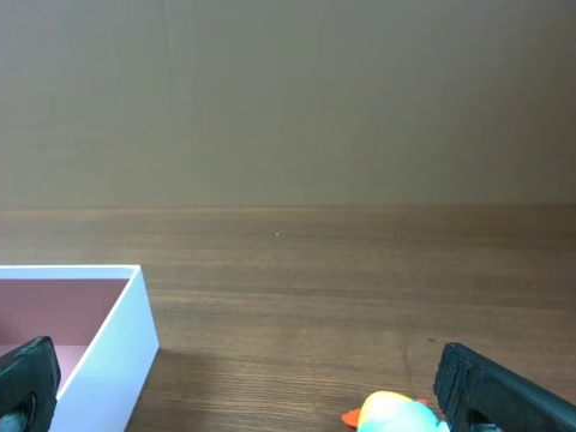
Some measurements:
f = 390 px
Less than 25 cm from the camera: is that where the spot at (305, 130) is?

nope

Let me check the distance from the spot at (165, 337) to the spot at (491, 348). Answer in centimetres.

It's about 29.6 cm.

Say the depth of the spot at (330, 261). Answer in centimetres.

Roughly 48.5 cm.

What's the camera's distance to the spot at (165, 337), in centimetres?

It's about 36.8 cm away.

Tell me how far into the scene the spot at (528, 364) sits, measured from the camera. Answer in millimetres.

I'd estimate 337 mm.

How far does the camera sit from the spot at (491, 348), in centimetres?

35.3 cm, roughly.

